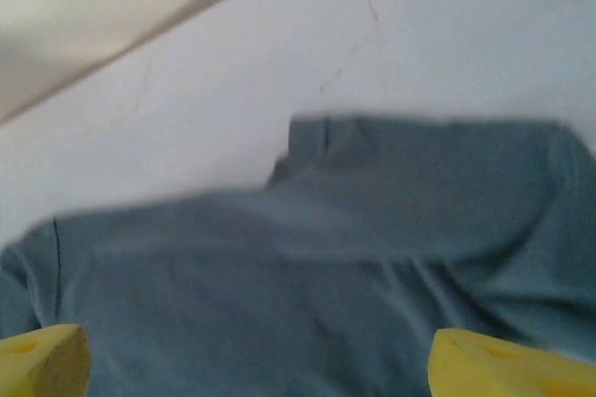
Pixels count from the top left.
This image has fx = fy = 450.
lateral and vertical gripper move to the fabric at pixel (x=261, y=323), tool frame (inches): 0.1 right, 6.7 down
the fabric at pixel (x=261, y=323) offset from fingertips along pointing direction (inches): 7.3
